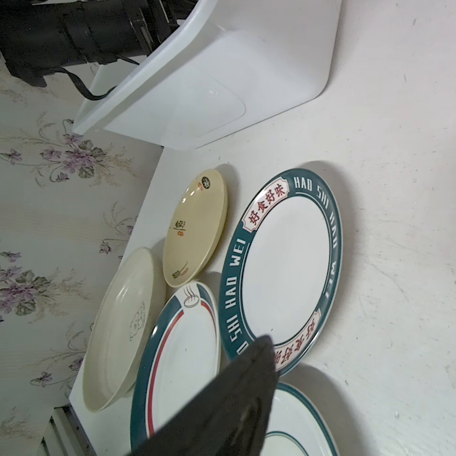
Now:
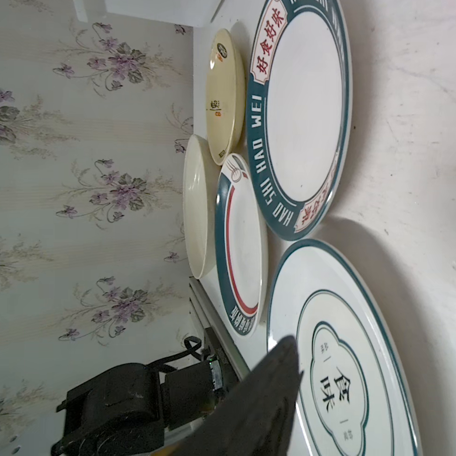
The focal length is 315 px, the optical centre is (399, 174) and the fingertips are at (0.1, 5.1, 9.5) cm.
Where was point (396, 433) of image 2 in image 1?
out of view
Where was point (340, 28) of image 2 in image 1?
[338, 230]
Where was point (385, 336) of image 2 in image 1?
out of view
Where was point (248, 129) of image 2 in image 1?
[225, 265]
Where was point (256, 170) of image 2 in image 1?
[225, 305]
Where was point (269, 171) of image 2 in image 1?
[238, 309]
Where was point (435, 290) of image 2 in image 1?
[380, 434]
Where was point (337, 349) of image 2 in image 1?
out of view
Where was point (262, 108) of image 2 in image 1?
[244, 251]
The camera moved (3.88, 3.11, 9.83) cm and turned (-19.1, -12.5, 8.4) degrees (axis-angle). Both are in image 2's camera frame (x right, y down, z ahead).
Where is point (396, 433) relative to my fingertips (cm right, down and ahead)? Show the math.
Same point in image 1: out of view, so can't triangulate
Estimated depth ≈ 15.5 cm
Right of the camera ≈ -0.2 cm
Down from the camera ≈ 12.0 cm
From the fingertips = (right, down, depth) - fingertips = (-0.2, 12.0, 15.5) - (0.1, 5.1, 9.5) = (-0.3, 6.9, 6.0) cm
Is that point where the fingertips would close? no
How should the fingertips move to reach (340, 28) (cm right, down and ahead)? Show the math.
Same point in image 1: (338, 230)
Lens distortion: small, but non-square pixels can throw off triangulation
Estimated depth ≈ 17.0 cm
Right of the camera ≈ -3.2 cm
Down from the camera ≈ -7.4 cm
From the fingertips = (right, down, depth) - fingertips = (-3.2, -7.4, 17.0) - (0.1, 5.1, 9.5) = (-3.3, -12.5, 7.5) cm
Is that point where the fingertips would close? no
